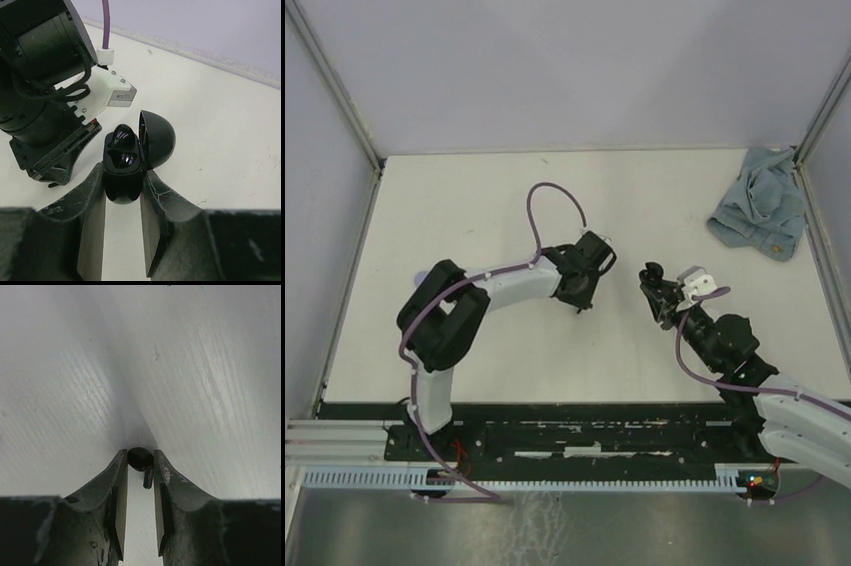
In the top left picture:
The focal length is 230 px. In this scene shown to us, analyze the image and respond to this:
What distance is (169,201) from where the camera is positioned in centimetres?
8.6

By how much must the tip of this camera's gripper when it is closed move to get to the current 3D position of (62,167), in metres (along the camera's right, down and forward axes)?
(-0.091, 0.018, 0.145)

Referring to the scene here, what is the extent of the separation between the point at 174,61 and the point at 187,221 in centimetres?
61.8

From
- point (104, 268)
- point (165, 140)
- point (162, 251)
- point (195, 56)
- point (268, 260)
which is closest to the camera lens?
point (268, 260)

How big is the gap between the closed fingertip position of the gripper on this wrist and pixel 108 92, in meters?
0.119

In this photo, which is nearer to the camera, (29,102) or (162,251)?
(162,251)

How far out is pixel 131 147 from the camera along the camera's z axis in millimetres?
131

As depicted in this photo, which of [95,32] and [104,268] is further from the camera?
[95,32]

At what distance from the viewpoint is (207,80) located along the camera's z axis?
0.561 meters

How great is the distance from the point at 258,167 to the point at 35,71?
0.371m

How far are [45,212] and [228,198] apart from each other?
0.325 meters

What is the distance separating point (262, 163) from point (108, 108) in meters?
0.296

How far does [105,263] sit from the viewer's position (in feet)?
0.878

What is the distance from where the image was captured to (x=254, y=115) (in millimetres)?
488

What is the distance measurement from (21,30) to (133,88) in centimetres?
13.6

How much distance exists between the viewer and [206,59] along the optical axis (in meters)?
0.612

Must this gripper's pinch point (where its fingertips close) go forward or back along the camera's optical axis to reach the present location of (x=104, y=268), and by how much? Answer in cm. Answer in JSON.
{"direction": "forward", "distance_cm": 11.5}

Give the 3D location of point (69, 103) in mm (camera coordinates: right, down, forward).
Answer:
(-79, -41, 250)

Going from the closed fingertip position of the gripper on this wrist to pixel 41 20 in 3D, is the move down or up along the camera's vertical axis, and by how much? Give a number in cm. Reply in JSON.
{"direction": "up", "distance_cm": 9.7}

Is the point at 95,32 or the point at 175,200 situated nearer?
the point at 175,200

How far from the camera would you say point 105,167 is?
0.123 meters

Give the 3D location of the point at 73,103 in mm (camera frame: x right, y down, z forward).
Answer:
(-74, -40, 249)

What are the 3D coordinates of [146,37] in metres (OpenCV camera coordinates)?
(0.017, -0.299, 0.661)

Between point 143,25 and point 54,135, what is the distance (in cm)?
52.9

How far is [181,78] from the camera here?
56.0 cm

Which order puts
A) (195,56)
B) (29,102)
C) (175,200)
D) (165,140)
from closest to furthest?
(175,200) → (165,140) → (29,102) → (195,56)

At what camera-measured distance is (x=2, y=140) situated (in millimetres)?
374
